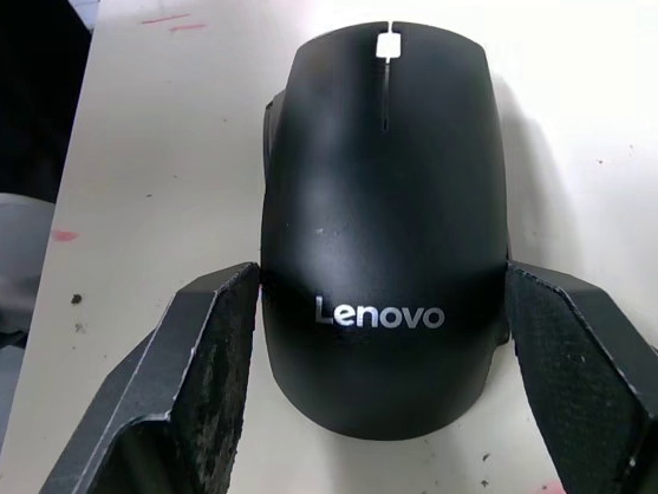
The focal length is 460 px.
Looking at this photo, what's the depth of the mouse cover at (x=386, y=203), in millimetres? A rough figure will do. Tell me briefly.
Roughly 103 millimetres.
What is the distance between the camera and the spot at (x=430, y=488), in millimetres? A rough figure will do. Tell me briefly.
Roughly 95 millimetres.
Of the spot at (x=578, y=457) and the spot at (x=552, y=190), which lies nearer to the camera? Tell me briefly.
It's the spot at (x=578, y=457).
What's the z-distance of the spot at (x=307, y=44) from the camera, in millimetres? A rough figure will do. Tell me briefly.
It's about 141 millimetres away.
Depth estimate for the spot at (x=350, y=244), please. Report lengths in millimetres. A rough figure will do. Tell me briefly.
102 millimetres or so.
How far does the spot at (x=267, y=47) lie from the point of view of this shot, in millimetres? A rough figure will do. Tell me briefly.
About 182 millimetres from the camera.
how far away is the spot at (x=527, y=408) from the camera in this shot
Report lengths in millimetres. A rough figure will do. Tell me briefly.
It's about 97 millimetres away.
